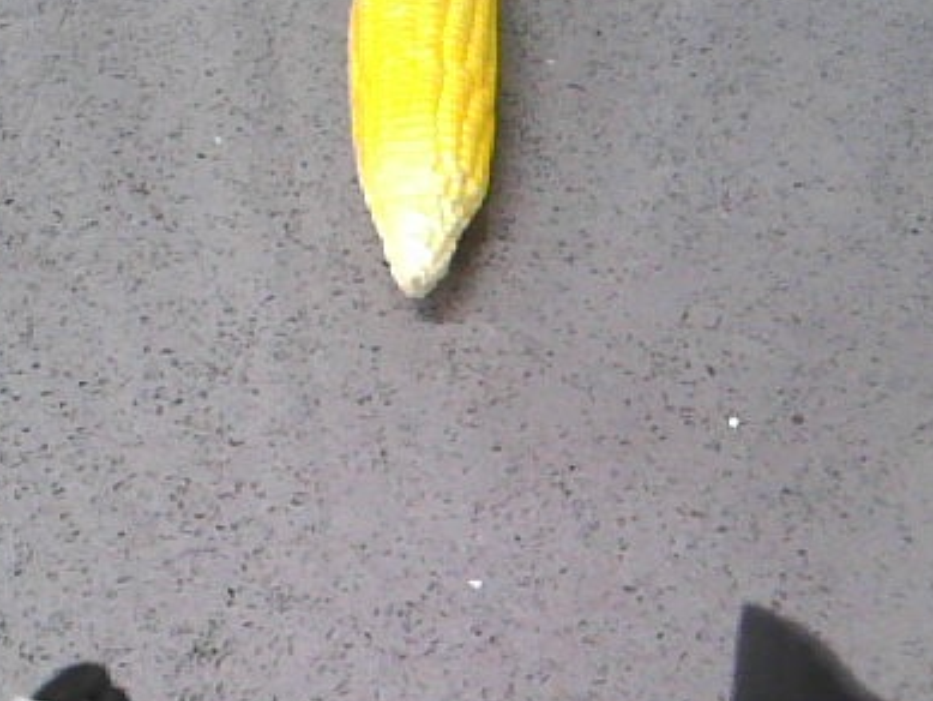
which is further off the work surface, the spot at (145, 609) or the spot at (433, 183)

It's the spot at (433, 183).

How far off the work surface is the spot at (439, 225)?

Its height is 2.8 cm.

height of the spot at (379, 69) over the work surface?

Its height is 3.9 cm.

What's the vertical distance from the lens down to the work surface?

It's 25.9 cm up.

